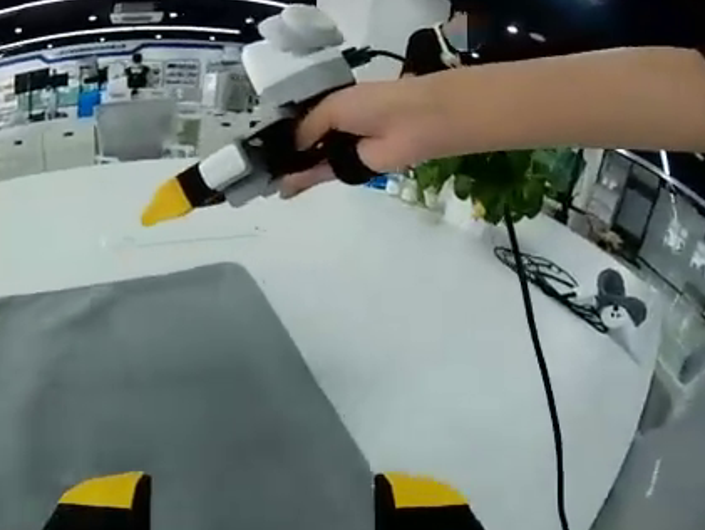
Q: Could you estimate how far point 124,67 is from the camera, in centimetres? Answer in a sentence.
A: Looking through the camera, point 124,67 is about 415.9 cm away.
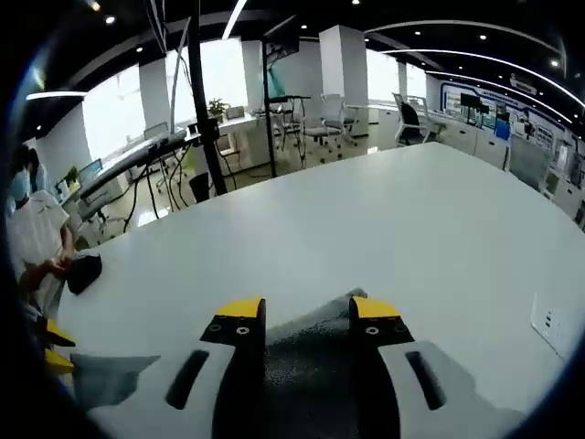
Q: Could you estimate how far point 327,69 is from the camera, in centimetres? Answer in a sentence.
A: Looking through the camera, point 327,69 is about 328.5 cm away.
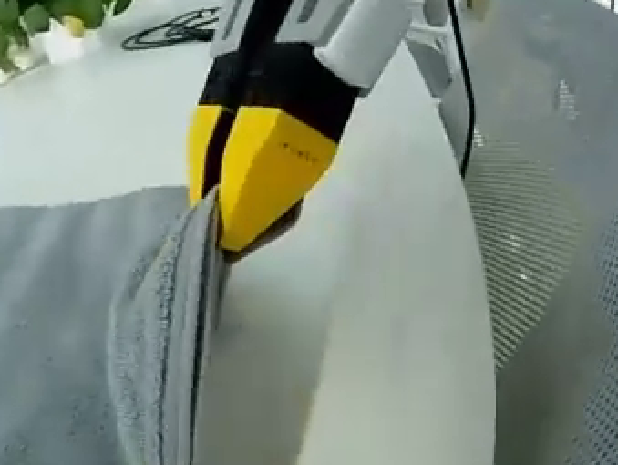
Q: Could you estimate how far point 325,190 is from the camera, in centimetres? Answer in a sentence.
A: Looking through the camera, point 325,190 is about 24.9 cm away.
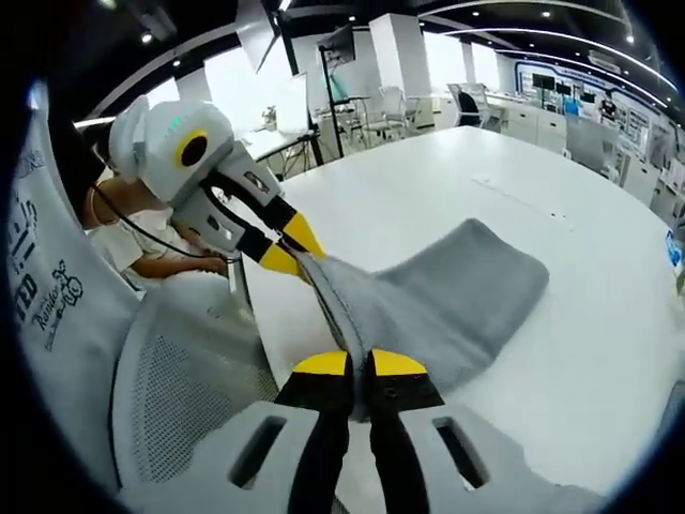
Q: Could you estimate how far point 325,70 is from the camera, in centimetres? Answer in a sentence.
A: Looking through the camera, point 325,70 is about 147.1 cm away.
